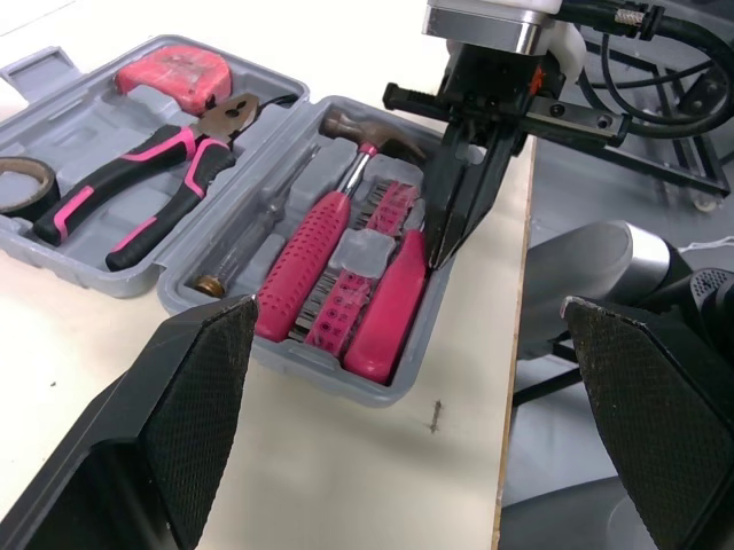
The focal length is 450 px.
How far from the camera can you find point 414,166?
0.933ft

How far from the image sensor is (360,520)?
16.6 cm

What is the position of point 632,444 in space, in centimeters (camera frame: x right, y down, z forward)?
(4.6, 2.9, 7.7)

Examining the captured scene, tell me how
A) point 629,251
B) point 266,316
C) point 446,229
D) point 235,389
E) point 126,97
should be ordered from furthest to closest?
1. point 629,251
2. point 126,97
3. point 446,229
4. point 266,316
5. point 235,389

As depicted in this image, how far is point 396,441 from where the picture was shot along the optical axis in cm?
18.8

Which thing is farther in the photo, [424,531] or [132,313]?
[132,313]

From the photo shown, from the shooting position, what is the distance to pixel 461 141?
22.1 cm

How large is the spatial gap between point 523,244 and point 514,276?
0.032 m

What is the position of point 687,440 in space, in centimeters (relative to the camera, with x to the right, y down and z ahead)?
(4.6, 2.4, 6.4)

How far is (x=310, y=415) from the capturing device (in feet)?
0.616

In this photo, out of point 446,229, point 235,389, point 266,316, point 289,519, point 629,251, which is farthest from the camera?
point 629,251

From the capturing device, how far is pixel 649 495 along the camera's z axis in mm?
72

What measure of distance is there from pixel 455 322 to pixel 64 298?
18.5 centimetres

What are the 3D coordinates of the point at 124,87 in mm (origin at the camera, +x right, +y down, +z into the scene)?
(-156, -120, 283)

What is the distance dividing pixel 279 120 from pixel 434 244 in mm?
137

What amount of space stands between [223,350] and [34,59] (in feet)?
0.885

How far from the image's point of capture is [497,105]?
0.199 meters

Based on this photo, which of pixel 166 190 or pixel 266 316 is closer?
pixel 266 316

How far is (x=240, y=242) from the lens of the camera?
0.740 ft

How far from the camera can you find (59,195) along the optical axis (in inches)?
8.92

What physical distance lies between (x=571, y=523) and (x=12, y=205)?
364 millimetres

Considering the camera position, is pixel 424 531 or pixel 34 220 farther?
pixel 34 220

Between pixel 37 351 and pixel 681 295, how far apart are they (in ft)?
1.262
